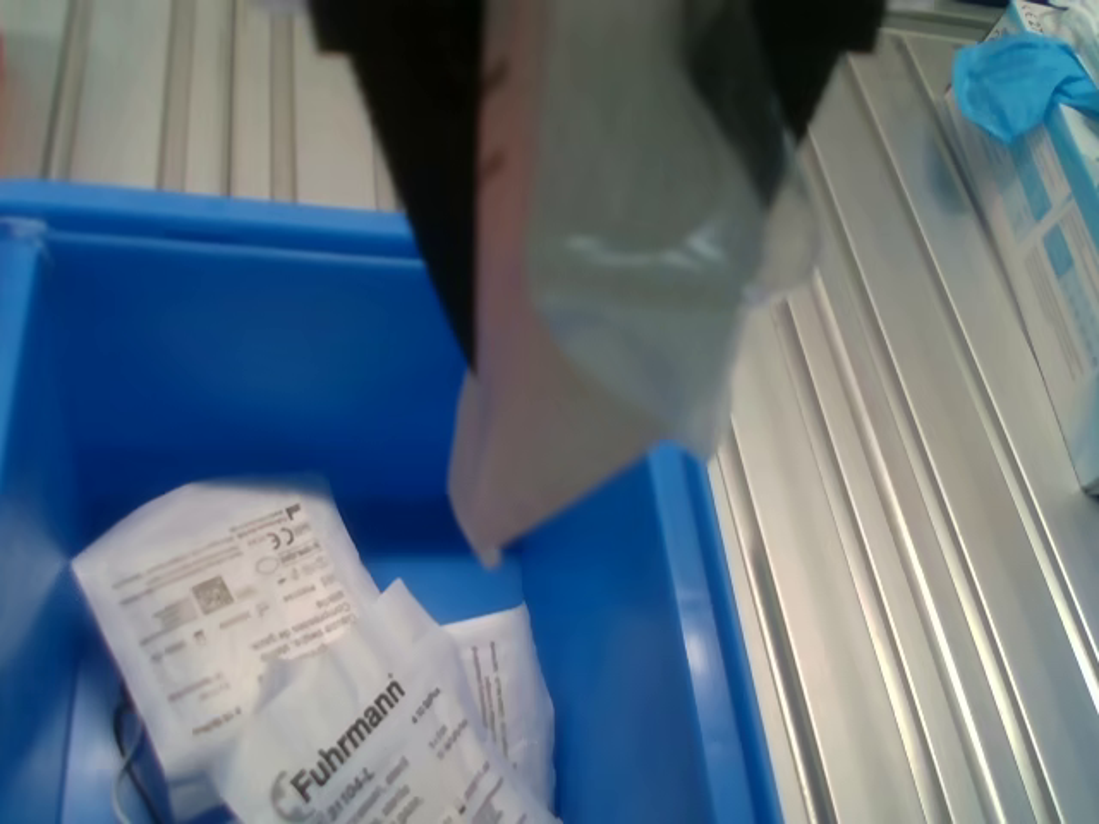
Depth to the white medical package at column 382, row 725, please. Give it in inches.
9.1

